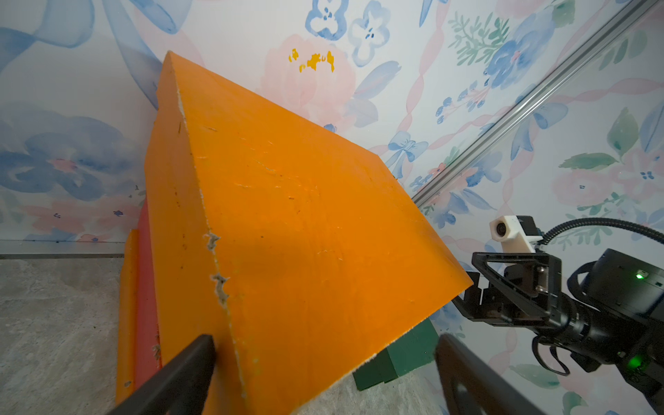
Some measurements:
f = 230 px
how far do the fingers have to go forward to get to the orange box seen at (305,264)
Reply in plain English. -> The fingertips would draw even with the orange box seen at (305,264) after a forward move of 4.6 cm.
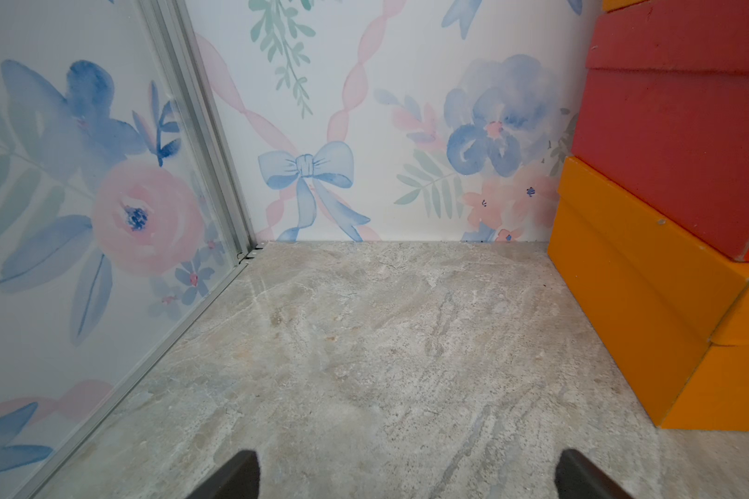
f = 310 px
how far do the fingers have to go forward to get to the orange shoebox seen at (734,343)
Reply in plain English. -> The fingertips would draw even with the orange shoebox seen at (734,343) after a forward move of 7.8 cm.
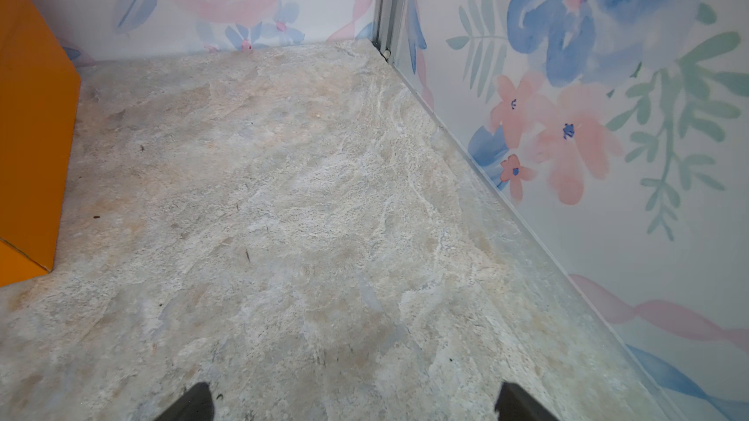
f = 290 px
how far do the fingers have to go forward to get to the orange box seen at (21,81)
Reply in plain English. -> The fingertips would draw even with the orange box seen at (21,81) after a forward move of 18.9 cm.
